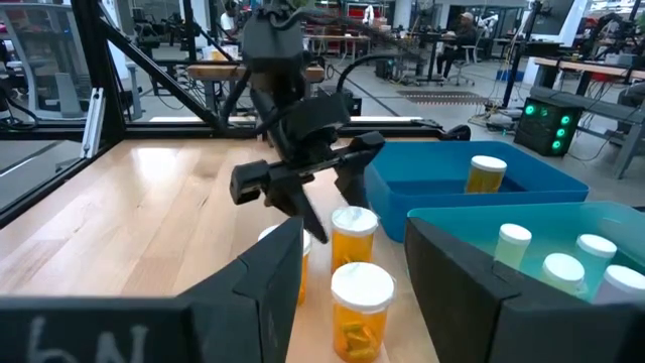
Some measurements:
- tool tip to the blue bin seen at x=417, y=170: 439 mm
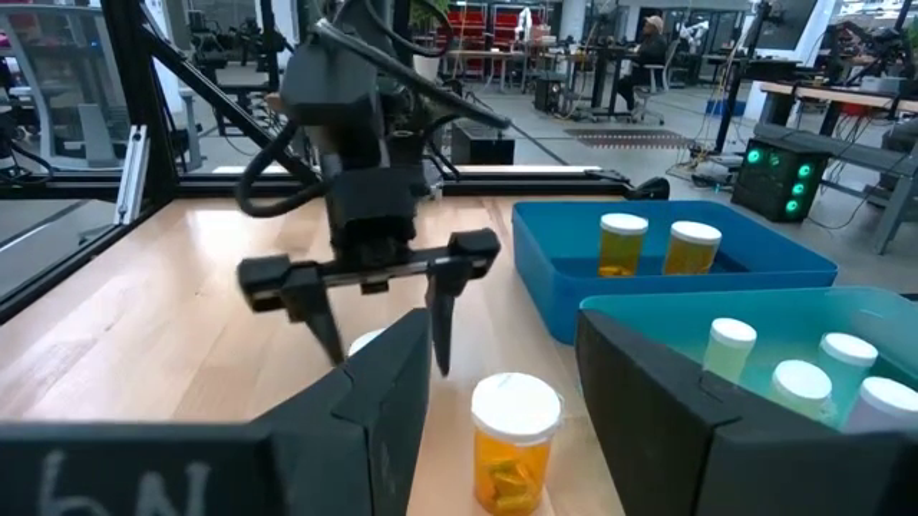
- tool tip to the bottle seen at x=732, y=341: 251 mm
